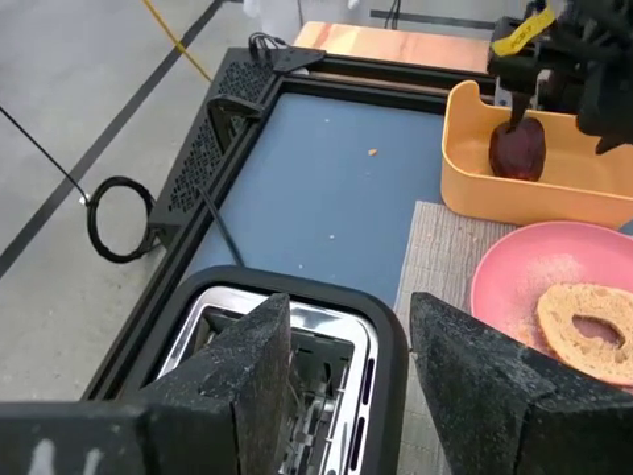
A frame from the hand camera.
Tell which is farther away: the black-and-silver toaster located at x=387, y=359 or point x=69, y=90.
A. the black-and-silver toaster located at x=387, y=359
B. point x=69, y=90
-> B.
